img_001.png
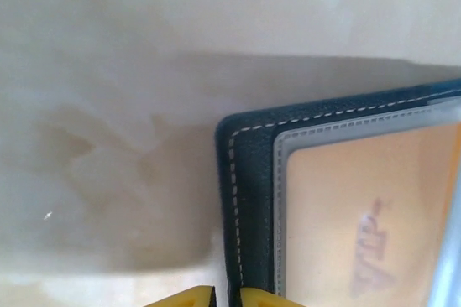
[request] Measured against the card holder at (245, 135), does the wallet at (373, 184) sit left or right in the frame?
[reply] right
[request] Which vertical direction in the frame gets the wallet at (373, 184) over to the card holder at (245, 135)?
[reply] up
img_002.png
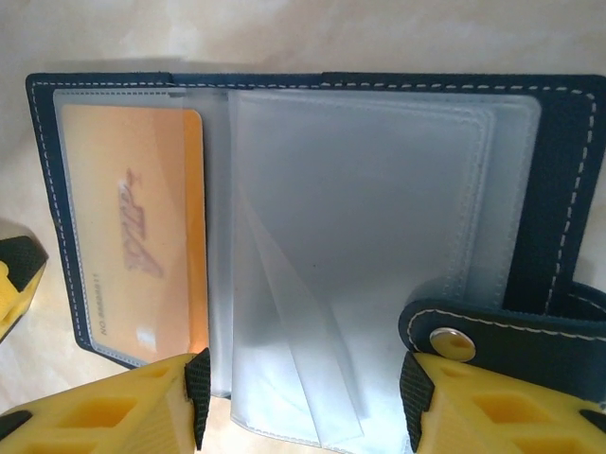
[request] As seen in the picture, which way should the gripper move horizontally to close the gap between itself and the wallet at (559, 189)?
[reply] right
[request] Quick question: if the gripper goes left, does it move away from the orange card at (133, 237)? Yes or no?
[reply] no
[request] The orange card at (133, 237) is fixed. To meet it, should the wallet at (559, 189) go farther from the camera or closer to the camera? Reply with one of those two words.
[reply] farther
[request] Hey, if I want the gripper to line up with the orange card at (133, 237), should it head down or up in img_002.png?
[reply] up
